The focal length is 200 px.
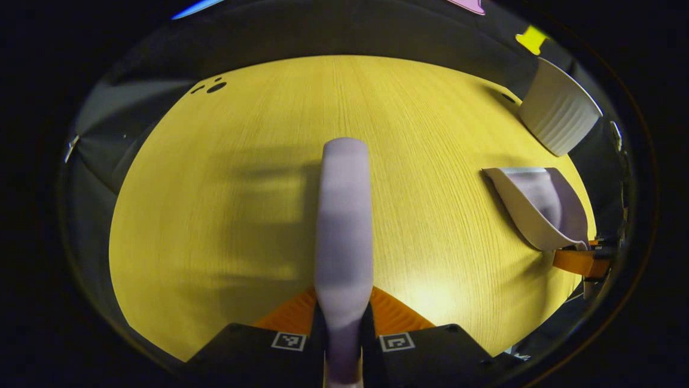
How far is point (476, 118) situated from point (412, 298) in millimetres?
348

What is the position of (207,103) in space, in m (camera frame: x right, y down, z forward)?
(-0.277, -0.214, 0.275)

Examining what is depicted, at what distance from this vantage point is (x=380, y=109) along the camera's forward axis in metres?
0.252

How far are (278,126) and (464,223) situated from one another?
264 mm

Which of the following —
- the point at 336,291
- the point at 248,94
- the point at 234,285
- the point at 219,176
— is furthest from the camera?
the point at 248,94

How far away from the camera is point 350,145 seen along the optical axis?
140 mm

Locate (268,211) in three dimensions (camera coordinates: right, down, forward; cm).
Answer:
(-7.5, 1.9, 17.7)

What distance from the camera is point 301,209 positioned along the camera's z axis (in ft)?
0.587

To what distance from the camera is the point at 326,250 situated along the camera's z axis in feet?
0.357

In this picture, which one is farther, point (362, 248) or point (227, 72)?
point (227, 72)

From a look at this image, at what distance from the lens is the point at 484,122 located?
26.4cm

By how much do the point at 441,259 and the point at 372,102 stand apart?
25.6 cm

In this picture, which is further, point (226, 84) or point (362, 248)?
point (226, 84)

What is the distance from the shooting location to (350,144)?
0.141 meters

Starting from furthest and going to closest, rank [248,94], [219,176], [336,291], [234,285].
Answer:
[248,94] → [219,176] → [234,285] → [336,291]

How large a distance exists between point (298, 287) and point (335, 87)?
32.6cm

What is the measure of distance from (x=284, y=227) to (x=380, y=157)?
0.441 ft

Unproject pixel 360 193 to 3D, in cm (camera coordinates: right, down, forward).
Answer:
(1.0, 0.0, 12.5)

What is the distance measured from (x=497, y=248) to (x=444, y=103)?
282 mm

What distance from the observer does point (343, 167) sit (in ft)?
0.431

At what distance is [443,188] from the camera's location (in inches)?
7.76

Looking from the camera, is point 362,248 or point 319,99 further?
point 319,99

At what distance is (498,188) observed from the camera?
0.637 feet
